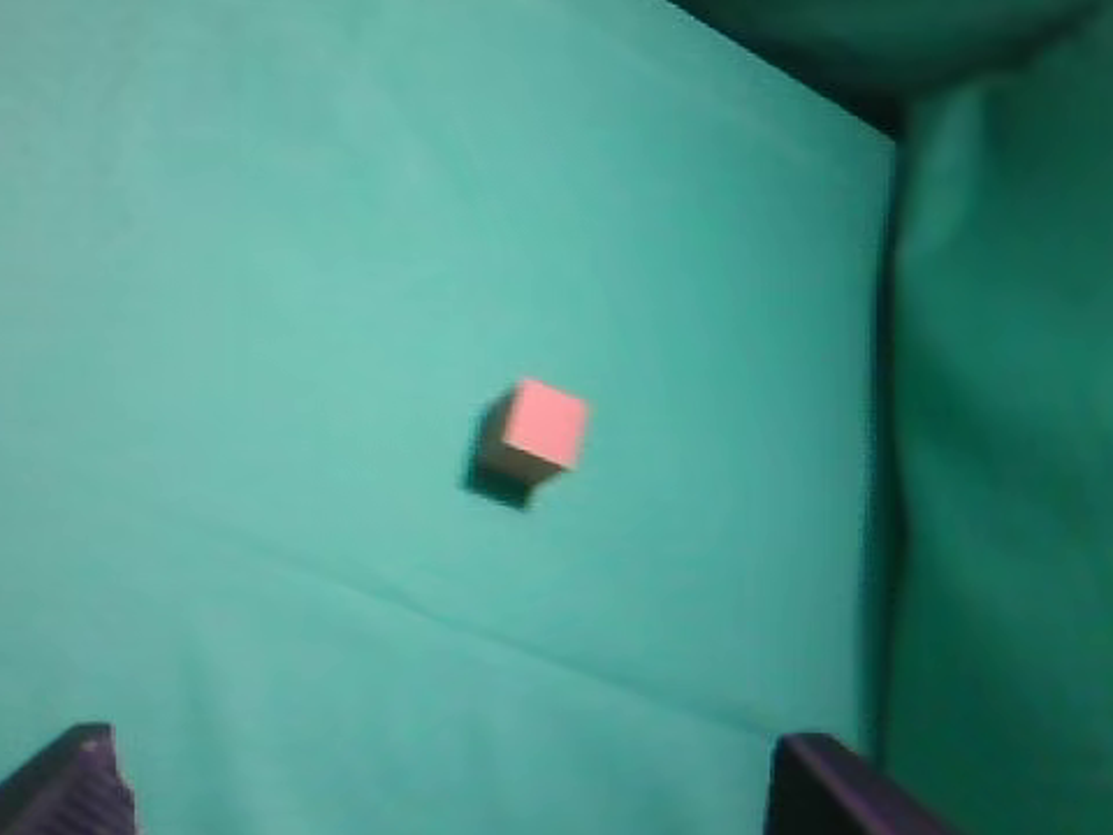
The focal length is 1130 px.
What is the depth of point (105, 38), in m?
0.454
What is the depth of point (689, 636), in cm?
48.2
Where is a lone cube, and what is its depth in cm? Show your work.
Position in the image: (534, 430)
Endpoints: (517, 479), (553, 388)
Apparent span = √((553 − 517)² + (479 − 388)²) = 98 px
Actual span ≈ 4.0 cm
Distance from the camera = focal length × actual span / apparent span = 1130 × 4.0 / 98 = 46.1 cm
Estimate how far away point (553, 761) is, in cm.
44.0
